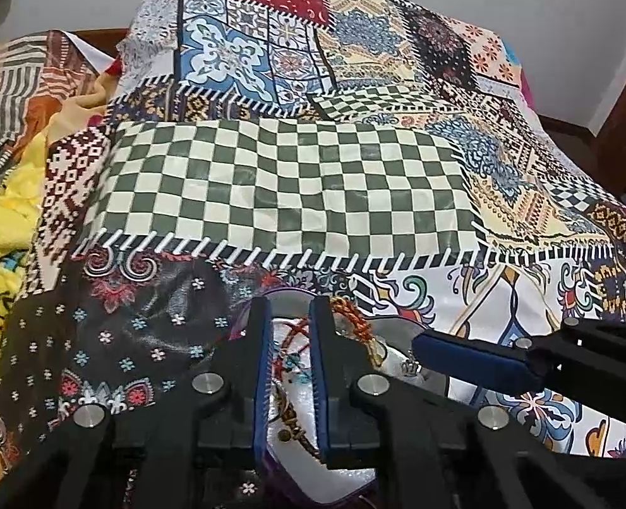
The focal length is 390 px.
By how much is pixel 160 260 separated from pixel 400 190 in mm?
154

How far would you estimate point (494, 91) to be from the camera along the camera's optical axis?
62.3cm

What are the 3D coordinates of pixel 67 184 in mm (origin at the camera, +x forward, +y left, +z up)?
(253, 189, 50)

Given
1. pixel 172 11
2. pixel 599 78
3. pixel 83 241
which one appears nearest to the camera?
pixel 83 241

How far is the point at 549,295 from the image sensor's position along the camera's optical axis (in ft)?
0.776

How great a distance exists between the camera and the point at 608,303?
0.823 ft

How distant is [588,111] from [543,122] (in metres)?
0.391

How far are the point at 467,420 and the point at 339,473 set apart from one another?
83 millimetres

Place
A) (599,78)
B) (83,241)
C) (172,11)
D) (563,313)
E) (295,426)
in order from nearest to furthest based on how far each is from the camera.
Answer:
(295,426), (83,241), (563,313), (172,11), (599,78)

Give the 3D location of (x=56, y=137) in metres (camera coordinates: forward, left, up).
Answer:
(0.350, 0.286, 0.123)

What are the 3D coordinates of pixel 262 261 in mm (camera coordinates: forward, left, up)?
(218, 28, -4)

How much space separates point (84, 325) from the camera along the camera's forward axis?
0.166 m

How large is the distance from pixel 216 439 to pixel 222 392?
0.011 meters

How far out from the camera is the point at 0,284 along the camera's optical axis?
0.744ft

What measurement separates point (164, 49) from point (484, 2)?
144.6 cm

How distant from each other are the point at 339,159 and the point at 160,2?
40.4 centimetres

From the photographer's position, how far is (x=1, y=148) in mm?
479

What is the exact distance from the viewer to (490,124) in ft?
1.868

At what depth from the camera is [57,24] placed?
1.016 m

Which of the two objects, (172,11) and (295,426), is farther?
(172,11)

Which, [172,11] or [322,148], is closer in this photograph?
[322,148]

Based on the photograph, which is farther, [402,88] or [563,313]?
[402,88]

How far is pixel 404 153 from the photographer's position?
0.265 metres
